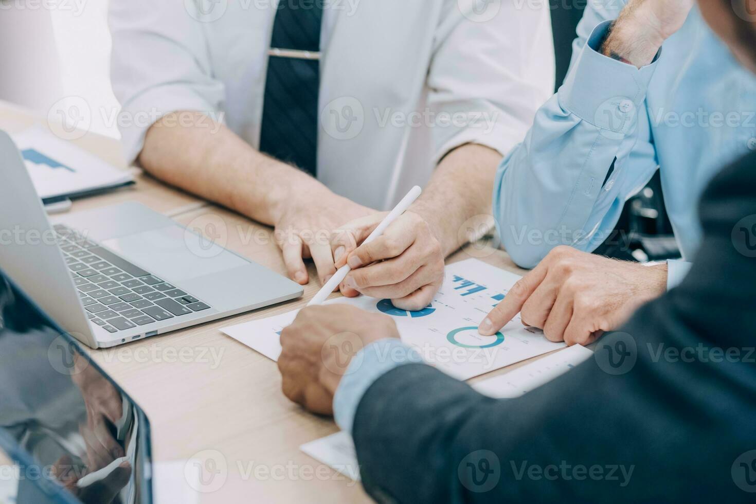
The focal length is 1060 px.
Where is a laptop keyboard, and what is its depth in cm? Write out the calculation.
Location: (119, 286)
Edges: (53, 227), (201, 310)
Span in pixels = sqrt((201 - 53)**2 + (310 - 227)**2) = 170 px
True span ~ 16.1 cm
Depth = focal length * true span / span in pixels = 1060 * 16.1 / 170 = 100.4 cm
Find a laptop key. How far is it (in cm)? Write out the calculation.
Location: (119, 262)
Edges: (90, 249), (148, 274)
Span in pixels = sqrt((148 - 90)**2 + (274 - 249)**2) = 63 px
True span ~ 6.4 cm
Depth = focal length * true span / span in pixels = 1060 * 6.4 / 63 = 107.7 cm
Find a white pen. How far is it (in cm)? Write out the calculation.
Location: (369, 239)
Edges: (310, 305), (419, 186)
Span in pixels = sqrt((419 - 310)**2 + (305 - 186)**2) = 161 px
True span ~ 15.3 cm
Depth = focal length * true span / span in pixels = 1060 * 15.3 / 161 = 100.7 cm
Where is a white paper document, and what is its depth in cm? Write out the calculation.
Location: (435, 325)
Edges: (223, 328), (562, 344)
Span in pixels = sqrt((562 - 223)**2 + (344 - 328)**2) = 339 px
True span ~ 30.7 cm
Depth = focal length * true span / span in pixels = 1060 * 30.7 / 339 = 96.0 cm
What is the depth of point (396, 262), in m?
0.986
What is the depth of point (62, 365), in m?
0.780
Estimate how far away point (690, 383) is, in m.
0.671
